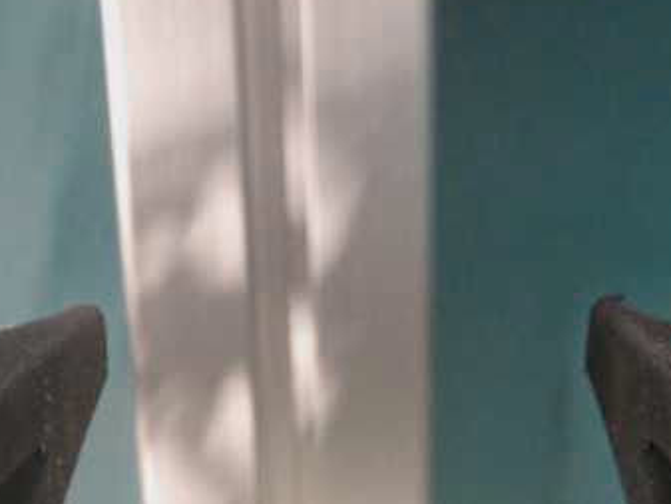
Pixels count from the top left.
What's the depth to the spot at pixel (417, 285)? 0.122 metres
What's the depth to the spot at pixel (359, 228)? 0.120 metres
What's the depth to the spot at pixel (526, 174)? 0.178 metres
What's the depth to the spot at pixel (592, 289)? 0.184 metres
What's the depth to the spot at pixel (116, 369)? 0.180 metres
